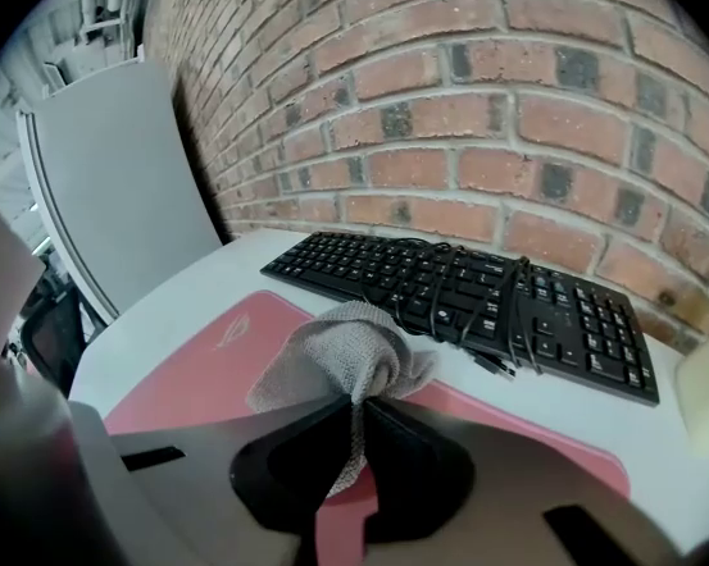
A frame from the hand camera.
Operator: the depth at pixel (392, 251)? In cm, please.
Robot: 21.8cm.
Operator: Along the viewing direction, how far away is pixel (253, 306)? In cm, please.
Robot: 21.6cm.
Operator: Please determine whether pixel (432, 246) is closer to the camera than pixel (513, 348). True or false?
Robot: False.
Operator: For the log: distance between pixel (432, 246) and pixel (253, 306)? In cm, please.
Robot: 22.3cm.
